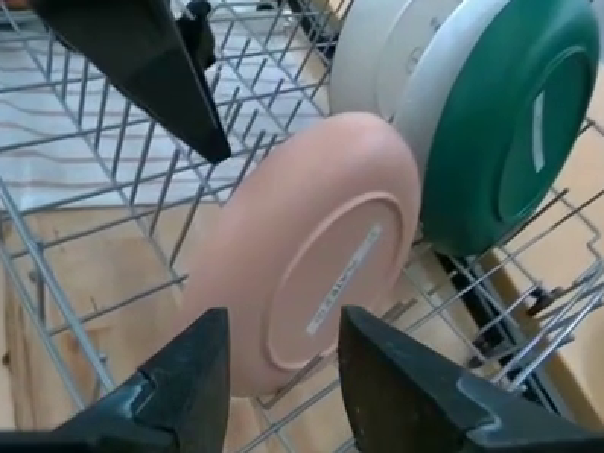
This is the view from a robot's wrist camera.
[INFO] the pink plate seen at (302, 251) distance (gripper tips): 125 millimetres.
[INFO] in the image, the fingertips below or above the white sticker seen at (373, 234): Below.
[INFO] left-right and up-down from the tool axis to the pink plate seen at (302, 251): Right: 17 millimetres; down: 29 millimetres.
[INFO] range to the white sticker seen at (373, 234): 271 millimetres.
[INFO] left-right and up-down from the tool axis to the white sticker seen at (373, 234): Right: 61 millimetres; down: 34 millimetres.
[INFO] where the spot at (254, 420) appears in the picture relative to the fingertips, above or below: Below.
